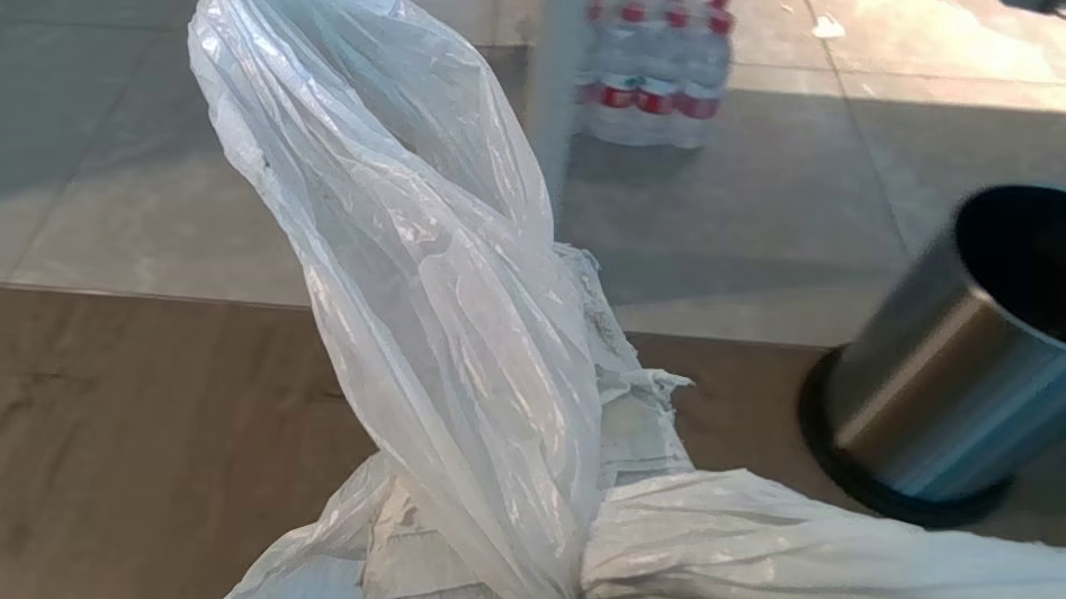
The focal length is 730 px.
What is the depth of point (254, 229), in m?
1.022
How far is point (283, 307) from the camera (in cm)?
93.8
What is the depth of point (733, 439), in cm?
83.4
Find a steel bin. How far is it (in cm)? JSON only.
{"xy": [986, 346], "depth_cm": 63.8}
